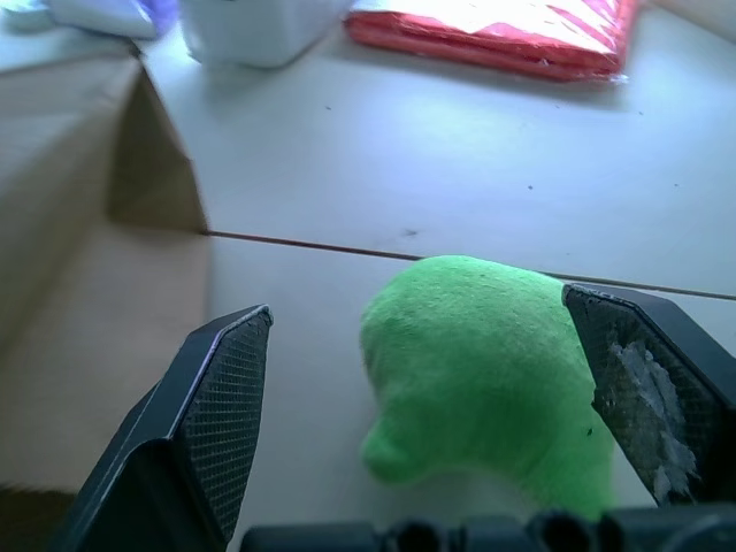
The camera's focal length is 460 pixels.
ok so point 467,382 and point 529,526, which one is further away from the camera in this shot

Point 467,382.

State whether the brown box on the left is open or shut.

Open

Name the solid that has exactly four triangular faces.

A tetrahedron

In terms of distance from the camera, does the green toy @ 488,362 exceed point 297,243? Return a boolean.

False

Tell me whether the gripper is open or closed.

Open

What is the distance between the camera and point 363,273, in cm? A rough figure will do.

19 cm.

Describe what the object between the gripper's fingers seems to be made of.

It seems to be made of soft, fuzzy plush fabric.

